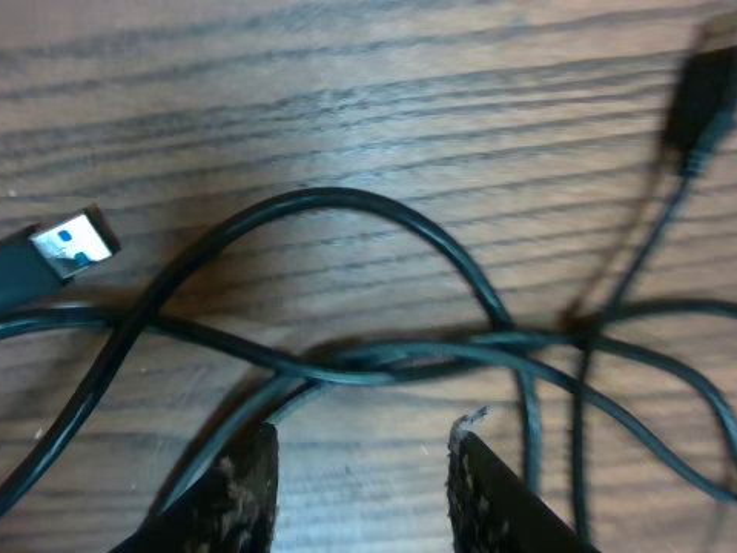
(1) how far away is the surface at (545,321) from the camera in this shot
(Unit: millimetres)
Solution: 148
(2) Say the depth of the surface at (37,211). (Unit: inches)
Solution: 4.6
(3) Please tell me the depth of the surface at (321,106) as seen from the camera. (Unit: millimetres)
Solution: 126
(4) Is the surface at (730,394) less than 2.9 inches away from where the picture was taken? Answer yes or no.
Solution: no
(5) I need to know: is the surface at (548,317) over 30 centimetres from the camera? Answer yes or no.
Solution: no
